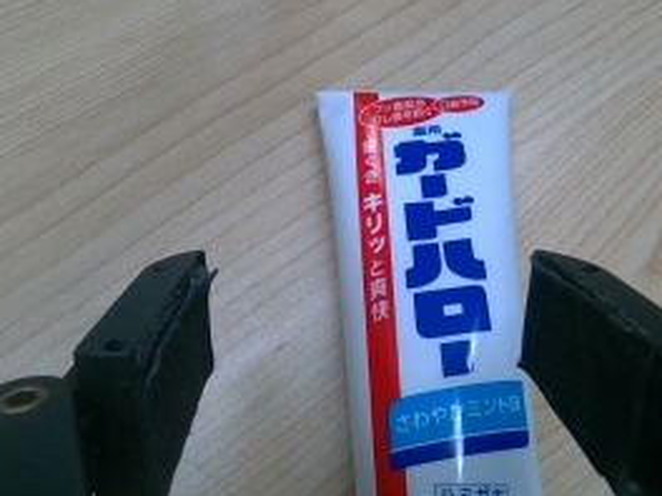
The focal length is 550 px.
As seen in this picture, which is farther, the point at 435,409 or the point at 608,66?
the point at 608,66

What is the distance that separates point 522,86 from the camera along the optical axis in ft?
0.616

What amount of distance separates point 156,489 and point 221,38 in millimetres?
158

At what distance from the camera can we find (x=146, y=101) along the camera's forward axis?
179 mm

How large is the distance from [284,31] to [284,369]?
4.61 inches

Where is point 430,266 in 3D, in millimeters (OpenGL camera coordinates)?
(24, -5, -133)

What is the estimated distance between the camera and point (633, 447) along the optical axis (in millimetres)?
74

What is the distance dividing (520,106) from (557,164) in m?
0.024

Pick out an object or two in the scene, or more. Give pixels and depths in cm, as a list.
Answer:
- flat-lying toothpaste tube (432,321): 12.6 cm

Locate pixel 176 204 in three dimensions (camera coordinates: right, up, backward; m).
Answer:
(-0.048, 0.014, -0.167)

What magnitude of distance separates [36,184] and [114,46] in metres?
0.056

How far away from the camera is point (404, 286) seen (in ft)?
0.429

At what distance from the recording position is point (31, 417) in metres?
0.062

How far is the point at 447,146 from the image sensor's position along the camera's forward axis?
0.153 meters

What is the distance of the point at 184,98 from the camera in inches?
7.09

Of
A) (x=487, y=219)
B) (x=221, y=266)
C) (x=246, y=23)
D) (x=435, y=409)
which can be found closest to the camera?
(x=435, y=409)

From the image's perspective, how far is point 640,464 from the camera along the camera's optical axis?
0.242 ft
